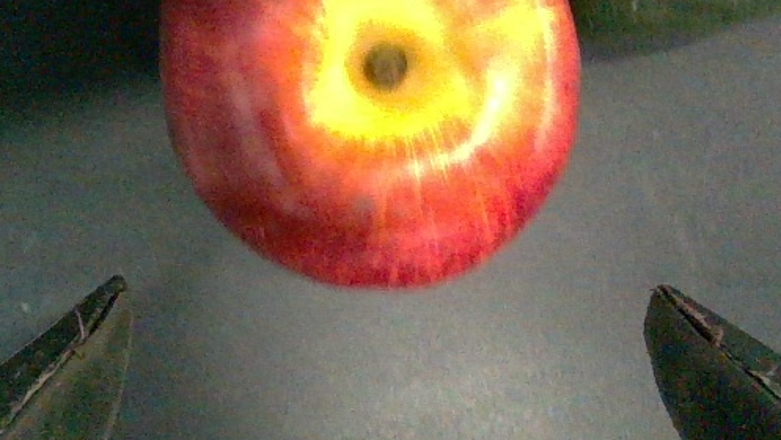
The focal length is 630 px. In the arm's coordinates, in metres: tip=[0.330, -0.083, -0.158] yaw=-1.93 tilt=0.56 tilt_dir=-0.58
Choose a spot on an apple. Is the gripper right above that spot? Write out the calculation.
Apple: pixel (373, 58)
Going straight down, the gripper lands at: (346, 268)
Error right in the picture ≈ -0.007 m (measured parallel to the ground, though from here the point appears right of the landing spot)
Error up in the picture ≈ 0.035 m
Picture right, in the arm's axes = (cos(yaw), sin(yaw)) = (cos(-1.93), sin(-1.93)) = (-0.352, -0.936)
Picture up, in the arm's axes = (-sin(yaw), cos(yaw)) = (0.936, -0.352)
Move = error right · picture right + error up · picture up = -0.007 · (-0.352, -0.936) + 0.035 · (0.936, -0.352) = (0.035, -0.006) m
Goal = tip + move = (0.330, -0.083) + (0.035, -0.006) = (0.365, -0.089) m
Distance to move = √(0.035² + (-0.006)²) = 0.036 m
Lined up (within 0.02 m)? 0.036 ≥ 0.02, so no
